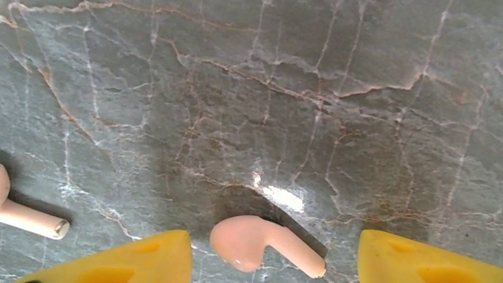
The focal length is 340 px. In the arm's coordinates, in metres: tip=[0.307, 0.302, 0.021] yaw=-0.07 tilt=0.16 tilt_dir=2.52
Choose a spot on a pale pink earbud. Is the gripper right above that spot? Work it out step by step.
Pale pink earbud: at (9, 213)
Where the gripper would land: (274, 244)
Error right in the image ≈ -0.077 m
Error up in the image ≈ 0.006 m
Image right, in the arm's axes = (cos(yaw), sin(yaw)) = (cos(-0.07), sin(-0.07)) = (0.998, -0.070)
Image up, in the arm's axes = (-sin(yaw), cos(yaw)) = (0.070, 0.998)
Move = error right × image right + error up × image up = -0.077 × (0.998, -0.070) + 0.006 × (0.070, 0.998) = (-0.076, 0.011) m
New position = tip + move = (0.307, 0.302) + (-0.076, 0.011) = (0.231, 0.313) m
Distance to move = √((-0.076)² + 0.011²) = 0.077 m
Lined up (within 0.02 m)? 0.077 ≥ 0.02, so no
